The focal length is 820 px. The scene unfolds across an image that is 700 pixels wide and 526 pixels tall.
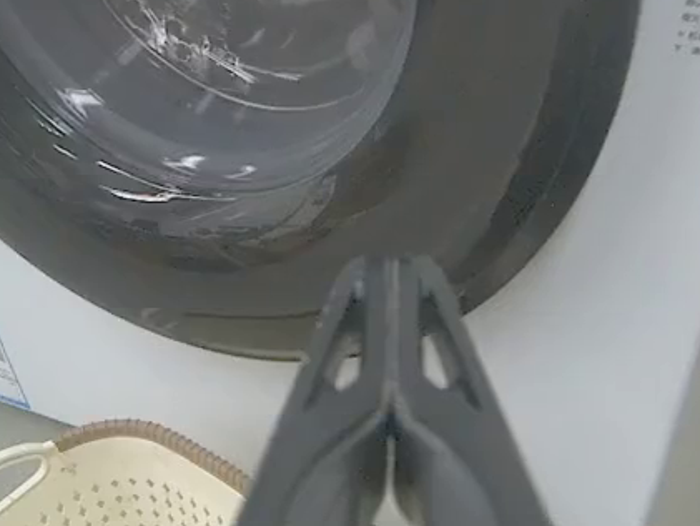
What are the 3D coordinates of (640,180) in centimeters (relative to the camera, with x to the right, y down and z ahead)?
(13.8, -4.0, 38.4)

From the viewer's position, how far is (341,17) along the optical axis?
43.6cm

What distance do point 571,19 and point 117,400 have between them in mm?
519

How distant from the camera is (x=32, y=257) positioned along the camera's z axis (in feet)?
1.80

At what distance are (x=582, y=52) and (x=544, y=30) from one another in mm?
18

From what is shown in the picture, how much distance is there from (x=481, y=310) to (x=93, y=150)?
26.2cm

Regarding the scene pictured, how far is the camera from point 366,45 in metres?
0.43

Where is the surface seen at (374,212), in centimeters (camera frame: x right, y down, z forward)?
(1.2, -2.6, 41.0)

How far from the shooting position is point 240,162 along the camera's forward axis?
0.51 meters

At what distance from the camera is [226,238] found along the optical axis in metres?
0.47

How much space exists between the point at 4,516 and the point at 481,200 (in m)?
0.40

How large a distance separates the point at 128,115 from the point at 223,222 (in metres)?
0.12

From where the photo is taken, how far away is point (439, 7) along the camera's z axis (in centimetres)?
34.5

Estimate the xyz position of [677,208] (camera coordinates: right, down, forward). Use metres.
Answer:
(0.156, -0.026, 0.385)

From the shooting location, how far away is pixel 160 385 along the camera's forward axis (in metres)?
0.65

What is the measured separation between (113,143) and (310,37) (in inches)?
6.17

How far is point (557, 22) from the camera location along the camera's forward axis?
309 mm

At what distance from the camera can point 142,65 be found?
518mm
